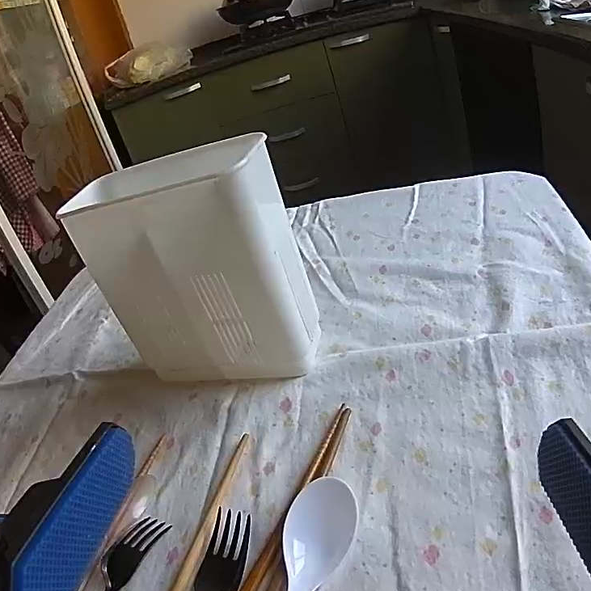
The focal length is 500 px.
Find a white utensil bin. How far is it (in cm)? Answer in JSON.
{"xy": [187, 242], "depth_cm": 28.4}
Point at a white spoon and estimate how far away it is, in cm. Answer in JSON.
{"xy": [322, 516], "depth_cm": 24.9}
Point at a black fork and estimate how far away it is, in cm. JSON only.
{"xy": [219, 578], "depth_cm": 22.9}
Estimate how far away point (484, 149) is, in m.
1.511
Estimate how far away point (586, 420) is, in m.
0.251
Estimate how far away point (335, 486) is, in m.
0.251
